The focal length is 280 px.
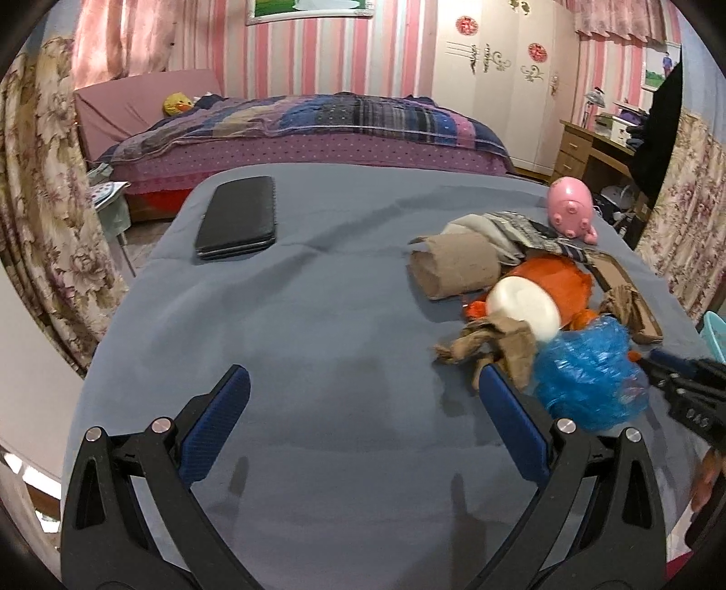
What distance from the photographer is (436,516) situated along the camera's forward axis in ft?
0.310

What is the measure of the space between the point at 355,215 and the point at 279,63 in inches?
122.27

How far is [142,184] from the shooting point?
1.062 metres

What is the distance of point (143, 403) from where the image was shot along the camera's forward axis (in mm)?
119

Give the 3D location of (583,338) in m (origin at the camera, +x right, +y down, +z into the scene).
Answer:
(0.123, 0.028, 0.119)

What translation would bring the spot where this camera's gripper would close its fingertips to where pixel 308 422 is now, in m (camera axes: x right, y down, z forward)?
(-0.028, 0.034, 0.000)

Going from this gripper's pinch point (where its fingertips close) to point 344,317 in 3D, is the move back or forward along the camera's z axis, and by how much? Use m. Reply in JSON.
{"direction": "forward", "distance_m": 0.056}

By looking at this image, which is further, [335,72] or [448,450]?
[335,72]

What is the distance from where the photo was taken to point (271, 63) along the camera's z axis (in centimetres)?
214.6

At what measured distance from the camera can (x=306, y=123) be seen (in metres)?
1.009

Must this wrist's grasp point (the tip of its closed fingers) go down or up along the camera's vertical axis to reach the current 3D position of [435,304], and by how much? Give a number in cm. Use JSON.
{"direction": "up", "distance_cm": 2.3}

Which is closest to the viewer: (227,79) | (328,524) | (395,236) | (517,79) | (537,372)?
(328,524)

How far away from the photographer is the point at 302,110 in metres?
1.050

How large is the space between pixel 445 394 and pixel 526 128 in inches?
116.99

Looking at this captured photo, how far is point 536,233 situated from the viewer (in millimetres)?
225

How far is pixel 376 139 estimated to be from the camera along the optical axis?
3.404ft

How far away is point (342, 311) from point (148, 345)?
143 millimetres

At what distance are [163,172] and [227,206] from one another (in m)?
1.230

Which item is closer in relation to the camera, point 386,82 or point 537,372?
point 537,372

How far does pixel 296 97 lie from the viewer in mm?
1915

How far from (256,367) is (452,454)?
120mm

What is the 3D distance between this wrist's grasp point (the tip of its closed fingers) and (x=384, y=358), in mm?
37

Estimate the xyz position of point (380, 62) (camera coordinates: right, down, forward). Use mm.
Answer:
(182, -2345, 2212)

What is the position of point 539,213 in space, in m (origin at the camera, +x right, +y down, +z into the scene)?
(0.270, -0.116, 0.355)

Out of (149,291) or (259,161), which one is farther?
(259,161)

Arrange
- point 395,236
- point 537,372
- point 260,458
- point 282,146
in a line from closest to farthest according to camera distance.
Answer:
point 260,458 → point 537,372 → point 395,236 → point 282,146

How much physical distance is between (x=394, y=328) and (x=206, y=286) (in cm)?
14.2
